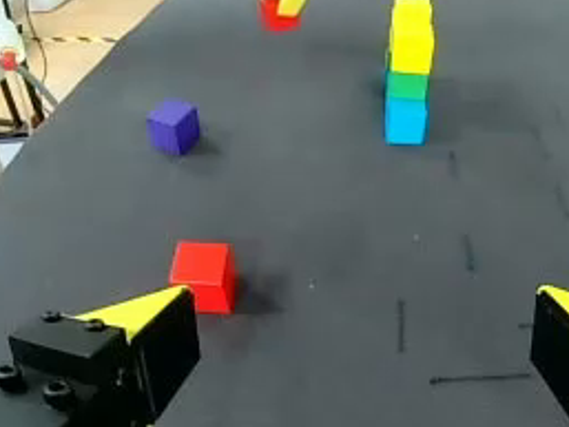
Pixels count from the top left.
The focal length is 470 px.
(1) How far off is the point at column 187, row 175 from the point at column 397, row 60 in meters? Format: JSON
Solution: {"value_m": 0.183}
(2) Do you think the point at column 187, row 175 or the point at column 288, row 279 is closer to the camera? Format: JSON
Solution: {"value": "point at column 288, row 279"}
(3) At what distance from the camera does the point at column 397, row 60 appear in meters? Format: JSON
Solution: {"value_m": 0.331}
(4) Tell me how far it is between the point at column 379, row 410 and the point at column 379, row 253. [meters] Format: JSON
Solution: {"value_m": 0.106}
(5) Please compare the point at column 397, row 133 and the point at column 379, row 410 and say which is nearer to the camera. Format: JSON
Solution: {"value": "point at column 379, row 410"}
(6) Tell me which of the point at column 417, row 138 and the point at column 379, row 253 is more distant from the lens. Format: JSON
Solution: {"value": "point at column 417, row 138"}
(7) Could you work out the distance between the point at column 397, row 133 and the point at column 288, row 279 in meters? Format: JSON
Solution: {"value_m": 0.157}
